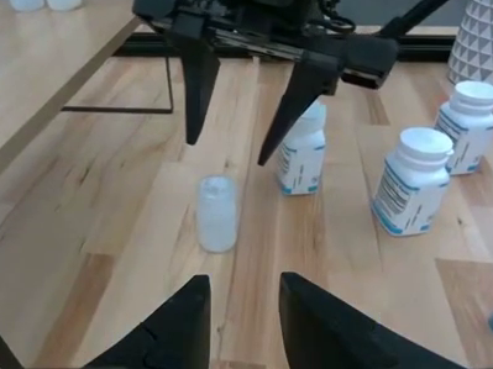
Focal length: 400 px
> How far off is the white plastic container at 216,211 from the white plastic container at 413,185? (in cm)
15.8
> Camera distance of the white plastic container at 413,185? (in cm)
31.6
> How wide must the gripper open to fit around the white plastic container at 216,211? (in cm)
3.1
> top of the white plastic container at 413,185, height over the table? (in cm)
8.5
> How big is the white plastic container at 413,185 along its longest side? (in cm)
9.2
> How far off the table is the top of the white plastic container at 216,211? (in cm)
6.7
